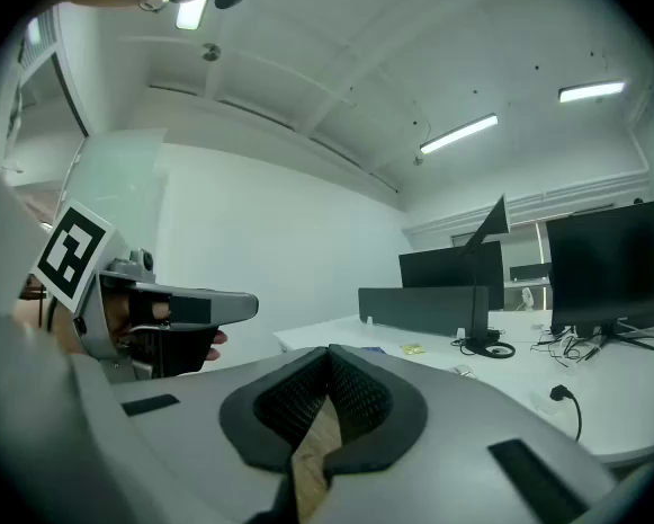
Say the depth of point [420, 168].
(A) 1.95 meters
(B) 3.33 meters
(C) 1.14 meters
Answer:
(B) 3.33 meters
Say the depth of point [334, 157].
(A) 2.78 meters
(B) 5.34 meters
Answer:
(A) 2.78 meters
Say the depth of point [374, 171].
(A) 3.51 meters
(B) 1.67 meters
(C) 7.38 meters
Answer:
(A) 3.51 meters
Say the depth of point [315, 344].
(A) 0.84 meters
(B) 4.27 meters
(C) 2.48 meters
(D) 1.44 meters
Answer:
(A) 0.84 meters
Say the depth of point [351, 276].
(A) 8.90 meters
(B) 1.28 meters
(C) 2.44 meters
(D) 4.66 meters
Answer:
(C) 2.44 meters
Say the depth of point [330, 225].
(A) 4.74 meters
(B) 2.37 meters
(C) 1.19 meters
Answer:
(B) 2.37 meters
